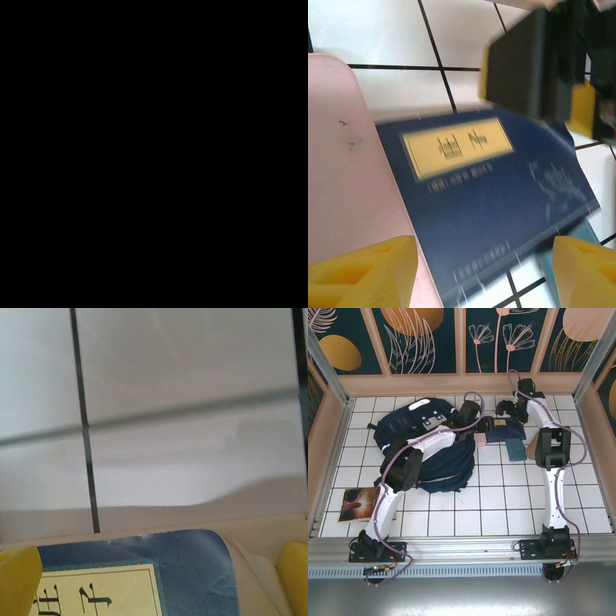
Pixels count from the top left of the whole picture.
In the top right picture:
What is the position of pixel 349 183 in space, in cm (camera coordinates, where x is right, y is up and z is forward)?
(-7.2, -1.9, 16.8)

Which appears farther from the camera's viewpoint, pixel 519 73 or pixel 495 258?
pixel 495 258

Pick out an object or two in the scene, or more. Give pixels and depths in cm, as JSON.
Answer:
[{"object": "navy book", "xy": [489, 193], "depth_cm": 19.5}]

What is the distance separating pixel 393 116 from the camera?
0.197 meters

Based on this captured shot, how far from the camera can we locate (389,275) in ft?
0.236

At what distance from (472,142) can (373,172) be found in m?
0.077

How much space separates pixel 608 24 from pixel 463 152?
0.405 ft

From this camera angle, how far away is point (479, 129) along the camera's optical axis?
212mm

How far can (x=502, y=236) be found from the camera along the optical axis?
18.6 centimetres

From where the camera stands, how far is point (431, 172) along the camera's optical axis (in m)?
0.184

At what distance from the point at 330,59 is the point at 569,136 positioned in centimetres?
22.3

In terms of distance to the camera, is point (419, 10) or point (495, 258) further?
point (419, 10)

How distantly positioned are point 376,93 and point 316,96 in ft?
0.130

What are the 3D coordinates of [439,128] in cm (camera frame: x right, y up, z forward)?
(-1.7, 2.0, 19.8)

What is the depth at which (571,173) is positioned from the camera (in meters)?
0.238

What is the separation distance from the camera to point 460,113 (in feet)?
0.692

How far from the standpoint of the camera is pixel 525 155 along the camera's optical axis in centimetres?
22.2

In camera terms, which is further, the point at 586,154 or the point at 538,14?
the point at 586,154
